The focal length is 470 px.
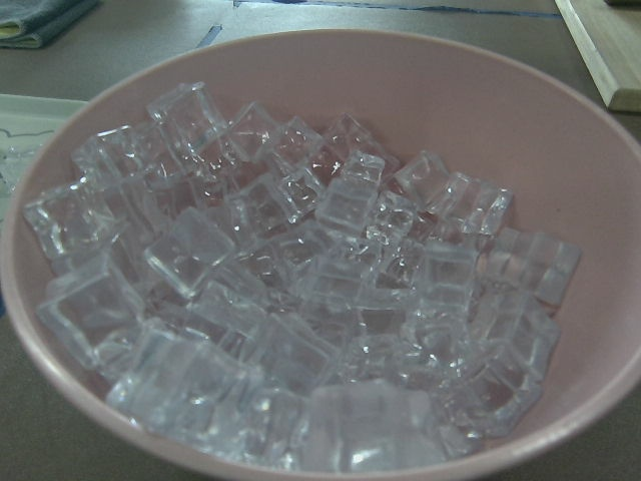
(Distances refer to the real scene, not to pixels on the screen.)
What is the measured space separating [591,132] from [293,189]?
120 millimetres

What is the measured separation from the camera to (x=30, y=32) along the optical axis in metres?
0.424

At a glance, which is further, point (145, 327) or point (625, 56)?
point (625, 56)

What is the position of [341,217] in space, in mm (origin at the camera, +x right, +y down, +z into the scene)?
(9, -11, 206)

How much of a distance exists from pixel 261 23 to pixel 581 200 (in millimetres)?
392

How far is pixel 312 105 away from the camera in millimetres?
235

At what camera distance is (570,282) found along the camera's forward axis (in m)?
0.171

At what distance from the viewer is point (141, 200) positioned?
174 millimetres

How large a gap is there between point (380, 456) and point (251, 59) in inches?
7.25

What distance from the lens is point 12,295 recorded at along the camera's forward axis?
0.367ft

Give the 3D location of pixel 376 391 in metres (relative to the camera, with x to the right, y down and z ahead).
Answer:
(0.013, 0.036, 0.112)

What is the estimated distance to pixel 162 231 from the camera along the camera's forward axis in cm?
17.6

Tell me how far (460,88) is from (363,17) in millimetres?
310

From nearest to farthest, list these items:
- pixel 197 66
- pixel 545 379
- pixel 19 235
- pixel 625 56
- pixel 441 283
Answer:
pixel 19 235
pixel 545 379
pixel 441 283
pixel 197 66
pixel 625 56

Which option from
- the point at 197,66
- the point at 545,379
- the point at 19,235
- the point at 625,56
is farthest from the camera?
the point at 625,56

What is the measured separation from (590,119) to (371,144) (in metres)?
0.096

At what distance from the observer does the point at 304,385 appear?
135mm

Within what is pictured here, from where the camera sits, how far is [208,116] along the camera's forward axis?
213 millimetres

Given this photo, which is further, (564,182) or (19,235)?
(564,182)

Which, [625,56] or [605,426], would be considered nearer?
[605,426]

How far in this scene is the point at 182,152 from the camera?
20.3cm

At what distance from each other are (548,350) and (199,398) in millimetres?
117

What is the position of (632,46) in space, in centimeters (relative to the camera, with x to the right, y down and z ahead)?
(25.7, -16.2, 38.1)
